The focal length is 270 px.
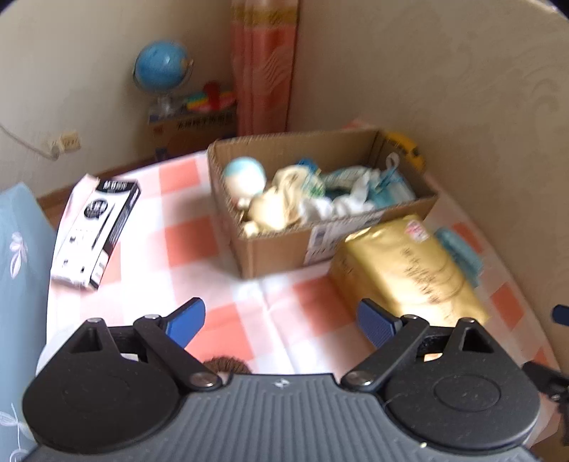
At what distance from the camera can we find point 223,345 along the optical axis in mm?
211

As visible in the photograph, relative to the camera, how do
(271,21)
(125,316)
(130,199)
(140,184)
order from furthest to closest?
(271,21) → (140,184) → (130,199) → (125,316)

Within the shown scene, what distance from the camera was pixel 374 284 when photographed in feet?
0.63

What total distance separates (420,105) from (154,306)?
1.582ft

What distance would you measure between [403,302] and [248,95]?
0.76 metres

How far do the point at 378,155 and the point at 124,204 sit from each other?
0.34m

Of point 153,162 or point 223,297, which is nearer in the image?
point 223,297

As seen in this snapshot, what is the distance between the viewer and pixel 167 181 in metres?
0.33

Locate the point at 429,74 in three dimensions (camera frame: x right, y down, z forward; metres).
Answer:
(0.242, -0.268, 0.319)

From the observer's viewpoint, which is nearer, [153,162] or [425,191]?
[425,191]

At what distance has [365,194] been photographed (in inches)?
11.01

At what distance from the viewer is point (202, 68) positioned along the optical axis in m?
0.90

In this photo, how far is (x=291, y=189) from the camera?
0.26 m

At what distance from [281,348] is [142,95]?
111.8cm

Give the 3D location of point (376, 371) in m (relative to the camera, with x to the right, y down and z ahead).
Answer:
(0.026, 0.036, 0.062)

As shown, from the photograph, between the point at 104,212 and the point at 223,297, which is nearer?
the point at 223,297

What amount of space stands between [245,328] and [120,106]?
1.11 metres

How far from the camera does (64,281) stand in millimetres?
213

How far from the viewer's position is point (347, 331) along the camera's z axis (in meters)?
0.23

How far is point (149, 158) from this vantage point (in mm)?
1109

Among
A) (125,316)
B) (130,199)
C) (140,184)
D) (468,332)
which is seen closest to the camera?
(468,332)

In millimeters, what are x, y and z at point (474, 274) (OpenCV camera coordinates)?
(215, 40, 235)

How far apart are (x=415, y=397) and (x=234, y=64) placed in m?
0.94
